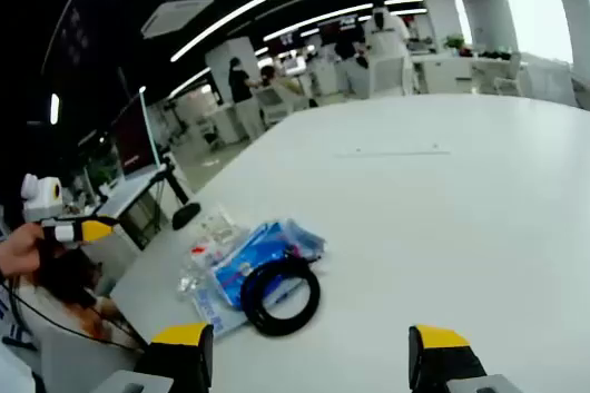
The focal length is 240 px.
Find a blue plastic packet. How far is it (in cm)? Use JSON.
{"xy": [275, 238], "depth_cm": 35.4}
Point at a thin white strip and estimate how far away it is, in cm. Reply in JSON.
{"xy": [206, 70], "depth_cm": 425.8}
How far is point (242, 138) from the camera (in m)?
3.874
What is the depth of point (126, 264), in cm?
138.8
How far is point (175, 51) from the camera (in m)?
3.450
